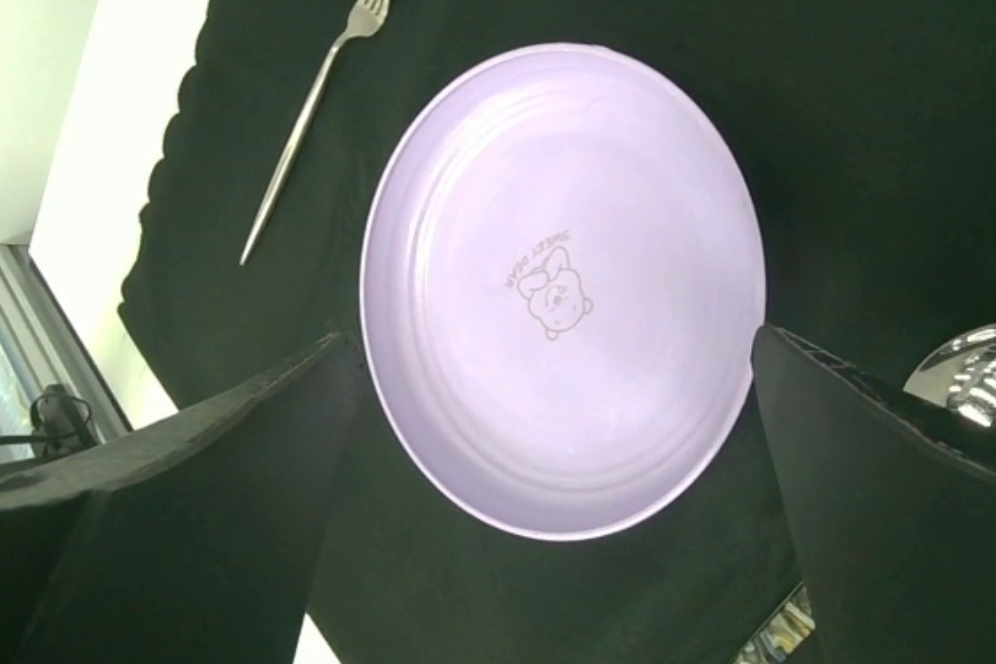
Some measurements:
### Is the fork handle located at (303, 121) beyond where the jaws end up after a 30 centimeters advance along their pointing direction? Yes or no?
No.

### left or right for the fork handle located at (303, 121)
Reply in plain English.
With respect to the fingers, the fork handle located at (303, 121) is located on the left.

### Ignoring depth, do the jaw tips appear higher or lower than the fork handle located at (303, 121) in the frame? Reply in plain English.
In the frame, the jaw tips appear lower than the fork handle located at (303, 121).

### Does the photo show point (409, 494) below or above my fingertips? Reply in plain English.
In the photo, point (409, 494) is below the fingertips.

